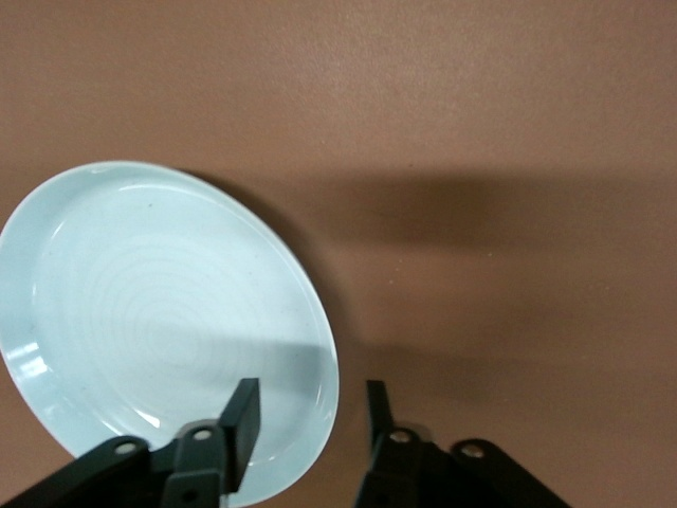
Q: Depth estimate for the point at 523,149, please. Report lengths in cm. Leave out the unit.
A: 15.6
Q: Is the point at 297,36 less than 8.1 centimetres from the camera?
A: No.
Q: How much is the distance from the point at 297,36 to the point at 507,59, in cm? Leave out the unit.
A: 8.0
